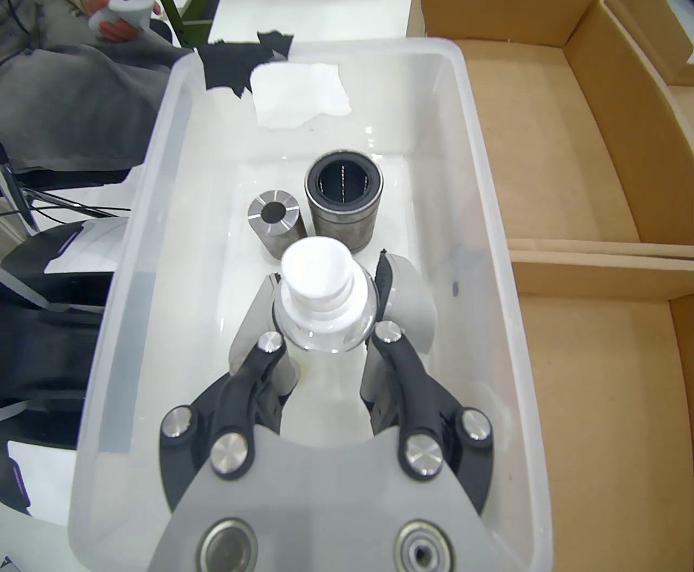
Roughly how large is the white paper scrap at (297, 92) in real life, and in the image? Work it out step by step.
Physical size ≈ 7.1 cm
Edge pixels: (253, 100), (342, 85)
Apparent size = √((342 − 253)² + (100 − 85)²) = 90 px
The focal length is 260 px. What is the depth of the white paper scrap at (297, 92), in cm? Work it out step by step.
Distance = focal length × physical size / apparent size = 260 × 7.1 / 90 = 20.5 cm
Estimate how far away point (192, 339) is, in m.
0.20
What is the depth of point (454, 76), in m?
0.16
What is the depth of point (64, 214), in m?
0.57
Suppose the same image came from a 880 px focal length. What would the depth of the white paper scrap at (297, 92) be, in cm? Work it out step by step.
Distance = focal length × physical size / apparent size = 880 × 7.1 / 90 = 69.4 cm
